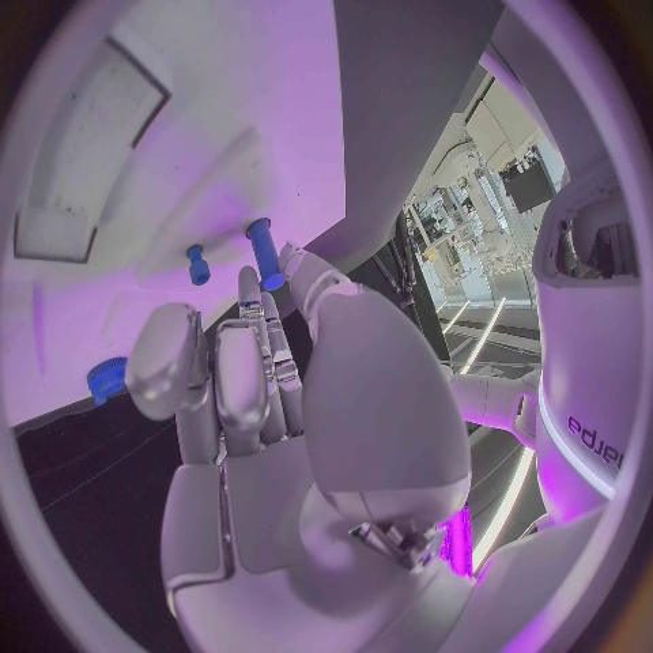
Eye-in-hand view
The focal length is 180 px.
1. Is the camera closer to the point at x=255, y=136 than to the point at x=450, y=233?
Yes.
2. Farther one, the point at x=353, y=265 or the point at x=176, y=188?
The point at x=353, y=265.
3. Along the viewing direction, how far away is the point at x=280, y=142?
82 millimetres.
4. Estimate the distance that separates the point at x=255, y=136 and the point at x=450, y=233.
3766 millimetres.
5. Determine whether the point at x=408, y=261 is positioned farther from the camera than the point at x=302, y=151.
Yes.
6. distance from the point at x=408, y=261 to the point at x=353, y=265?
213 millimetres.
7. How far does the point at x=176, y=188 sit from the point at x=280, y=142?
59 millimetres.
